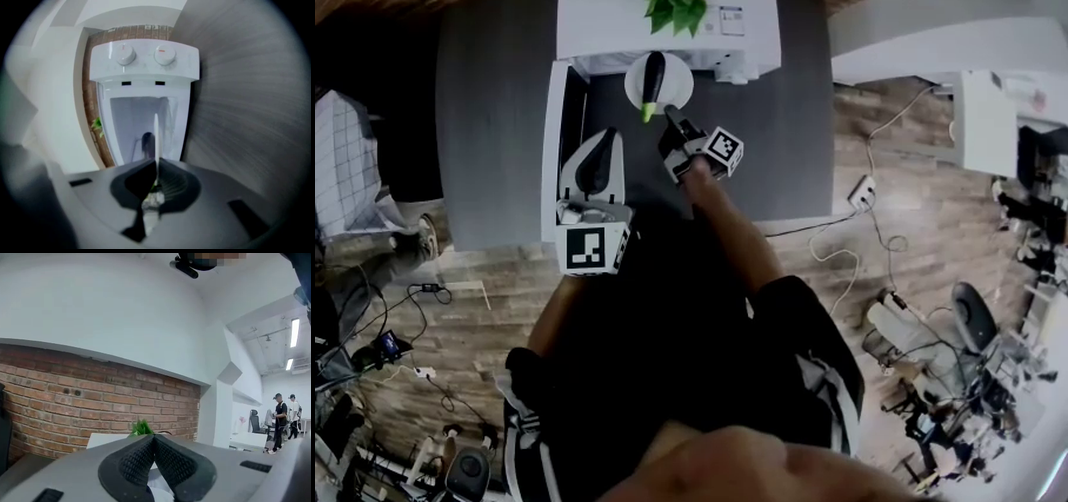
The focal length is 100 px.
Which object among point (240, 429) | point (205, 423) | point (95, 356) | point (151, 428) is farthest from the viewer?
point (240, 429)

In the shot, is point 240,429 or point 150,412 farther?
point 240,429

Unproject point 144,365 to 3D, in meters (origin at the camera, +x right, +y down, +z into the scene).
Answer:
(-0.066, -0.073, 0.573)

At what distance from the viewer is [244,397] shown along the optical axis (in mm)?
1604

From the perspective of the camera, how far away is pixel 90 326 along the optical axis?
1.457ft

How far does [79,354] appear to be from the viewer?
18.22 inches

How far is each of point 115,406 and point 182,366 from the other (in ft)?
1.76

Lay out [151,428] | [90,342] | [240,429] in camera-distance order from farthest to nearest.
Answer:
[240,429], [151,428], [90,342]

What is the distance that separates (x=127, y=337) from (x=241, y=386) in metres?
1.92

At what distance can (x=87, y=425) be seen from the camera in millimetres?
445

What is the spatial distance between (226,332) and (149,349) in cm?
90.2

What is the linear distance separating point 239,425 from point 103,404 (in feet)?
7.01

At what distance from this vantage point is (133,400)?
0.61m

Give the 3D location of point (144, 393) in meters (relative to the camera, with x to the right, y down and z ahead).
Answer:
(-0.078, 0.111, 0.659)

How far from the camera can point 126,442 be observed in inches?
3.09

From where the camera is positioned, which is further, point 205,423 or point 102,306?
point 205,423

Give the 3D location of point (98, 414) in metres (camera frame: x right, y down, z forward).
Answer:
(-0.338, 0.209, 0.490)

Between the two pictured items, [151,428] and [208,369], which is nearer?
[151,428]

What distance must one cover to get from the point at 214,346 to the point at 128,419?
1.05 m

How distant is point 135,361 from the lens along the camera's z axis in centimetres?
53.0

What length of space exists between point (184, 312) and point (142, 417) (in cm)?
106.6

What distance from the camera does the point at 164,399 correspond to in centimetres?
72.8

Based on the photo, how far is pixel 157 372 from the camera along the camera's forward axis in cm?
74.4
